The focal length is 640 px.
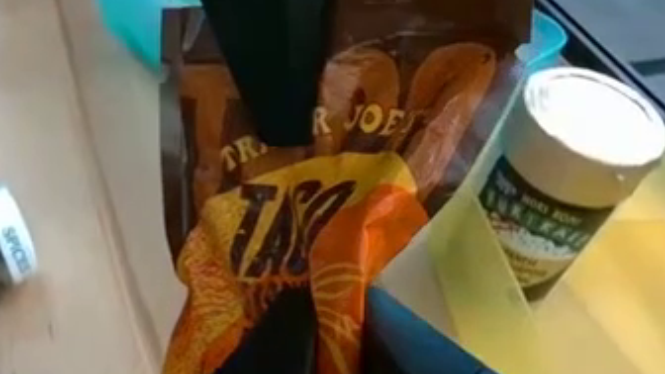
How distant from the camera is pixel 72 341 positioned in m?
0.273

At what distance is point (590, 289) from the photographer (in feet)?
1.154

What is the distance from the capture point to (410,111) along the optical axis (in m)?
0.105

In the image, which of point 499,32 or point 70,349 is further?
point 70,349

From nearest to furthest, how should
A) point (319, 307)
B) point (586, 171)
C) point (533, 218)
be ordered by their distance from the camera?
point (319, 307) → point (586, 171) → point (533, 218)

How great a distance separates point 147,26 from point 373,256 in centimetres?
32.4

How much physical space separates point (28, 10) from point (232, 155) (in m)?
0.383

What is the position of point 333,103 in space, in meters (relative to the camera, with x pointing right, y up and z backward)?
(0.000, 0.014, -0.108)

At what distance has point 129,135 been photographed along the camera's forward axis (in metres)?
0.365

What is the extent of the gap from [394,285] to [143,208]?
0.136 metres

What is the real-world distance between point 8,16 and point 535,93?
0.342 metres

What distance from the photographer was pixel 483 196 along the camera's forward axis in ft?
0.953

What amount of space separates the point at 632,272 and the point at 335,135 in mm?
312

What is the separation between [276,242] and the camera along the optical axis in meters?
0.105

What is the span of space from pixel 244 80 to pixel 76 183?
0.256 m

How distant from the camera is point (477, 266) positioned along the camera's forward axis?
0.952 feet

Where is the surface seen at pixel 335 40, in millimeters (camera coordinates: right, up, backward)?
(0, 24, -108)

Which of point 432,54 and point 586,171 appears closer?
point 432,54

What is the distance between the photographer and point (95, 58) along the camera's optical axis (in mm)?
405

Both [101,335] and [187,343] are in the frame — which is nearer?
[187,343]

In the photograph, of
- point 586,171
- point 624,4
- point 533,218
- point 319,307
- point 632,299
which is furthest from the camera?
point 624,4

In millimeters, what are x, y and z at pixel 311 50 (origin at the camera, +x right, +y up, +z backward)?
(-4, 22, -108)

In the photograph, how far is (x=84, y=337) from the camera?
27.6cm
